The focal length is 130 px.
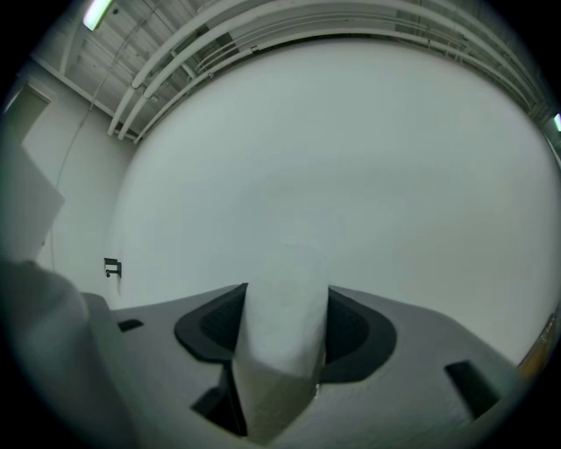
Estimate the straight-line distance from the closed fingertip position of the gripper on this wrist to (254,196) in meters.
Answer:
0.181

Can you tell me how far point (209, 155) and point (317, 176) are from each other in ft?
1.051

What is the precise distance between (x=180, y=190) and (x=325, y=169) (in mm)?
414

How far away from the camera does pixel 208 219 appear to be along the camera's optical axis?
276mm

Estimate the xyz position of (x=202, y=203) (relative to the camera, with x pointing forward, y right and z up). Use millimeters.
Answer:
(296, -195, 46)

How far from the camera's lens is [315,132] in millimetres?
247

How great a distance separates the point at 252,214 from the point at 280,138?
185 mm

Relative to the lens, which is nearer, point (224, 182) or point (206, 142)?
point (224, 182)

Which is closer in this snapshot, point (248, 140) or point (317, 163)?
point (317, 163)

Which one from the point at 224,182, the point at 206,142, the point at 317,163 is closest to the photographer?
the point at 317,163

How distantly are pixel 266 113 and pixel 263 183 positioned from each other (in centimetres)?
24.3

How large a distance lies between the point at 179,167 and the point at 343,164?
0.525 metres

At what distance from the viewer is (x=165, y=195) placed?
381mm

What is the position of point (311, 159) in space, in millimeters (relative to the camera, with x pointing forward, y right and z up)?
(234, 58, 118)

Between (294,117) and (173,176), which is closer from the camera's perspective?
(294,117)

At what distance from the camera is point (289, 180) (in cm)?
23.6

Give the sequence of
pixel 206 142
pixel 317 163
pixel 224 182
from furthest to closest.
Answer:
pixel 206 142, pixel 224 182, pixel 317 163

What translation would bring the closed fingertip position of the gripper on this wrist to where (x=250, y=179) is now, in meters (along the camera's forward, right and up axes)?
(0.159, -0.058, 0.141)

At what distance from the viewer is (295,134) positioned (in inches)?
10.26

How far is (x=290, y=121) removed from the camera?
0.909ft

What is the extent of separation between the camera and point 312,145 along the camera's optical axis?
0.241 meters

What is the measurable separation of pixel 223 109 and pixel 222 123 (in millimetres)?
123

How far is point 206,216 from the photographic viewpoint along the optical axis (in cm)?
28.0

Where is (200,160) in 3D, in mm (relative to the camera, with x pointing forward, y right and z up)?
(350, -250, 188)

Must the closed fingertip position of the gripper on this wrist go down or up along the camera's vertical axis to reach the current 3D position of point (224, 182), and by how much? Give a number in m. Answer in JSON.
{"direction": "up", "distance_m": 0.143}

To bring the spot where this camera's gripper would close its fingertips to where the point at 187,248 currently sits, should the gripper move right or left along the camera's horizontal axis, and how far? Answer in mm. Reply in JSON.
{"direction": "left", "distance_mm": 222}

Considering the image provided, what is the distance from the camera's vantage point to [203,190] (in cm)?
30.6
